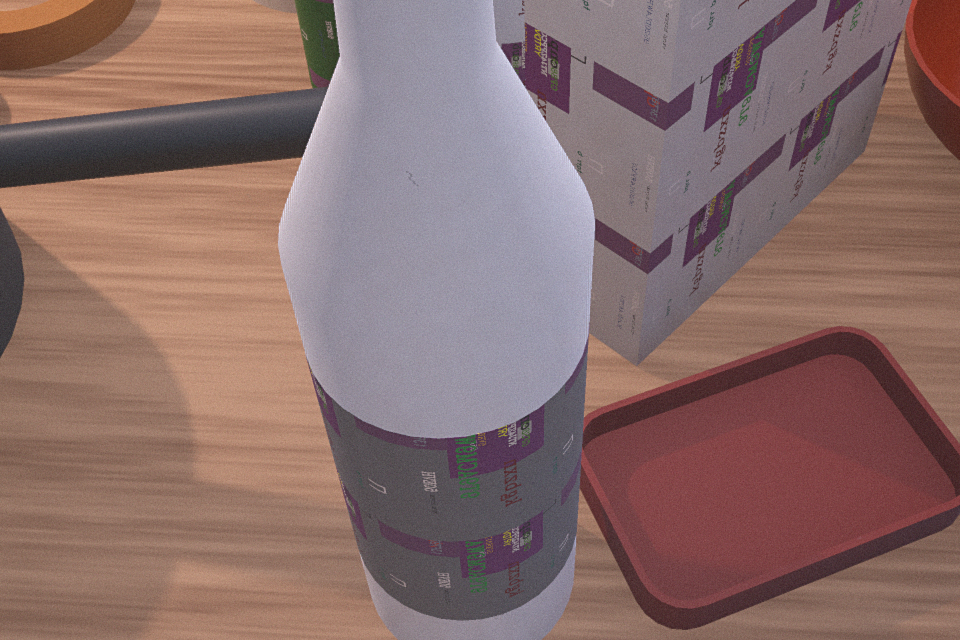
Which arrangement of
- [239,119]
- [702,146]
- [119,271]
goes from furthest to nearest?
1. [119,271]
2. [702,146]
3. [239,119]

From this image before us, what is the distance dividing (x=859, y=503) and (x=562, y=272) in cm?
22.5

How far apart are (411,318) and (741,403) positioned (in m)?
0.243

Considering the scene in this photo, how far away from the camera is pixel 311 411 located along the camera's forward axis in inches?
18.28

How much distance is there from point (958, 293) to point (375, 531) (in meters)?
0.291

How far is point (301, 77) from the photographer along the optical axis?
1.945 ft

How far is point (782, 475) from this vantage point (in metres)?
0.434

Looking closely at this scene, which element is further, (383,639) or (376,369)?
(383,639)

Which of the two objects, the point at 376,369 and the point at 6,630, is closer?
the point at 376,369

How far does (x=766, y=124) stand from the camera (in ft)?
1.411

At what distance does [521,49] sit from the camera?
44.3 centimetres

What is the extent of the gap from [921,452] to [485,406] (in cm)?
24.0

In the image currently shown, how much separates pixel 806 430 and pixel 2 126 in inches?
12.55

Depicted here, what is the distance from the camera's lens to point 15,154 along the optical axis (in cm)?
39.0

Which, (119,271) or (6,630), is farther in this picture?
(119,271)

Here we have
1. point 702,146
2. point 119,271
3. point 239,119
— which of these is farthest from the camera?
point 119,271

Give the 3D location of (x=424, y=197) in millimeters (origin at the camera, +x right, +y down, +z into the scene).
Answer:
(-11, -25, 232)

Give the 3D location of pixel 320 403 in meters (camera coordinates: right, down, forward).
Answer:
(-0.043, 0.022, 0.305)

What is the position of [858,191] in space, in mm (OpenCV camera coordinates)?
(176, -60, 528)

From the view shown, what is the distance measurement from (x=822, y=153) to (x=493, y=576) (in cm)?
26.1

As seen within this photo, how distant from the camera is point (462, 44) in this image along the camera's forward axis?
216mm

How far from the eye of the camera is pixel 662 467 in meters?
0.438

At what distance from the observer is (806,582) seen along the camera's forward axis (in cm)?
40.8
